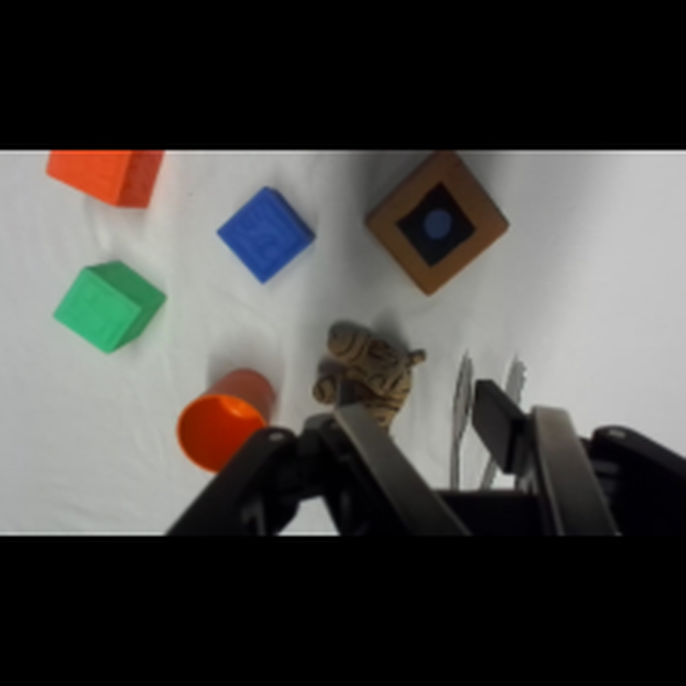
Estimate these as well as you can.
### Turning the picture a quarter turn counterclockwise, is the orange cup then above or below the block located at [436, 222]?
below

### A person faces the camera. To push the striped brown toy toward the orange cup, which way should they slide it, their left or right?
right

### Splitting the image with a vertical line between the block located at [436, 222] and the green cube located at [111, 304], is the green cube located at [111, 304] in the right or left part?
left

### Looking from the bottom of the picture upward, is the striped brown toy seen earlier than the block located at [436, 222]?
yes

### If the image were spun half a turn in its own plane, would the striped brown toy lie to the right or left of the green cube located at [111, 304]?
left

